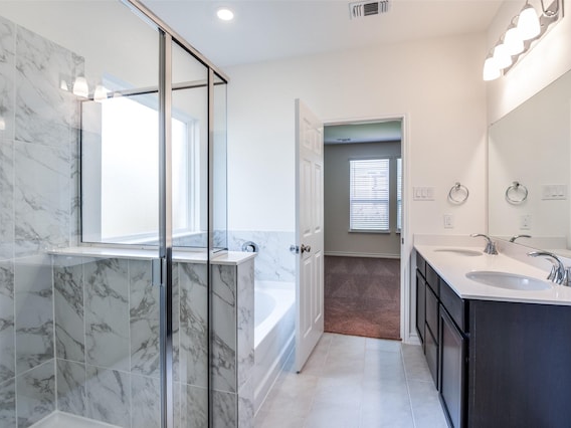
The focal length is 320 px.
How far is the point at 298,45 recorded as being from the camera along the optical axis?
111 inches

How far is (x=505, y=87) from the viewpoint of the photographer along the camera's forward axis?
233 centimetres

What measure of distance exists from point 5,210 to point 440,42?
326cm

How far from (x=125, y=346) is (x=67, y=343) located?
399 millimetres

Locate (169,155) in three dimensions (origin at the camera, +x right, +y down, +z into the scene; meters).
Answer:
(-0.53, -0.27, 1.44)

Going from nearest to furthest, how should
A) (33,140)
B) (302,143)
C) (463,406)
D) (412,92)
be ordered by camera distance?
(463,406) < (33,140) < (302,143) < (412,92)

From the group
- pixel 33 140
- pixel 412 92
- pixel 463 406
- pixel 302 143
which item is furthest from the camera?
pixel 412 92

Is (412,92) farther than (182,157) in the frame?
Yes

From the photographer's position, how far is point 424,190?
2.75 meters

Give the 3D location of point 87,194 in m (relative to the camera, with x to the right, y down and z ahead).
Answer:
(-1.18, -0.12, 1.88)

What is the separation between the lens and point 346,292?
433 cm

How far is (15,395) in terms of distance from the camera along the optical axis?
5.22 ft

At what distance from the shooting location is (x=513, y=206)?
7.36 feet

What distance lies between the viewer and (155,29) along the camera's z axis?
1.38m

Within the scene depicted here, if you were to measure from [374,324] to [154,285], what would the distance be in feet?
7.98

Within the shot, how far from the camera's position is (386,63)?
9.25ft

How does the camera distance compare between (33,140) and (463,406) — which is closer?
(463,406)

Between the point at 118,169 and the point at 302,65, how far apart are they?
1990 millimetres

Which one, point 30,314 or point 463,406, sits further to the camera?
point 30,314

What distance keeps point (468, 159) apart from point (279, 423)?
244 cm

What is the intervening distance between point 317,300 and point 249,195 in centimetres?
123

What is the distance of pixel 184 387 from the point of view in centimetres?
155

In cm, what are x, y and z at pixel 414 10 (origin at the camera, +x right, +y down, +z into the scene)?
(95, -149, 232)
